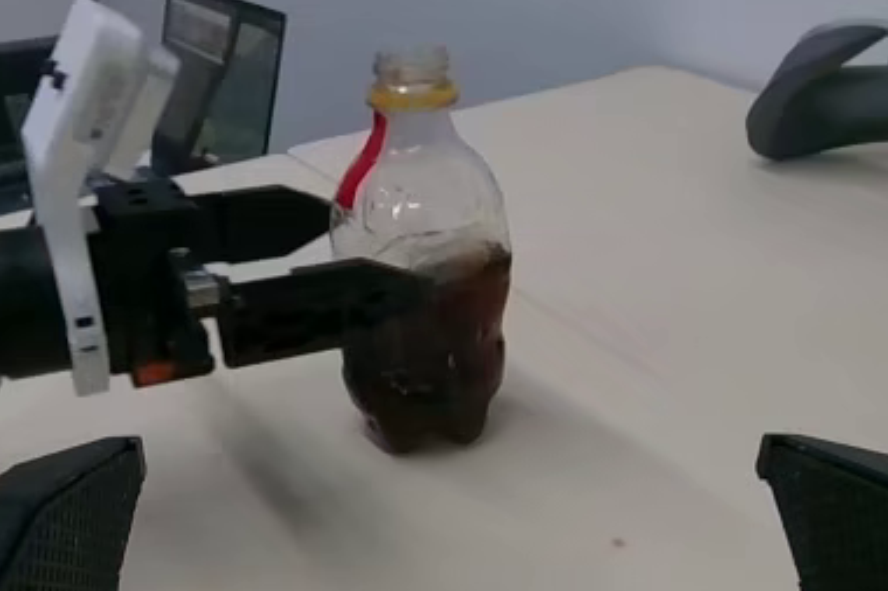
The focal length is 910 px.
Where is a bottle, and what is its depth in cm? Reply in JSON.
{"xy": [421, 209], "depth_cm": 30.7}
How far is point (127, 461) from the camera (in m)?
0.097
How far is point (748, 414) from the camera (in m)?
0.374
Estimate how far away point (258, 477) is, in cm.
35.6
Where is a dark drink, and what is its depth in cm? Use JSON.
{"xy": [426, 367], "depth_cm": 34.0}
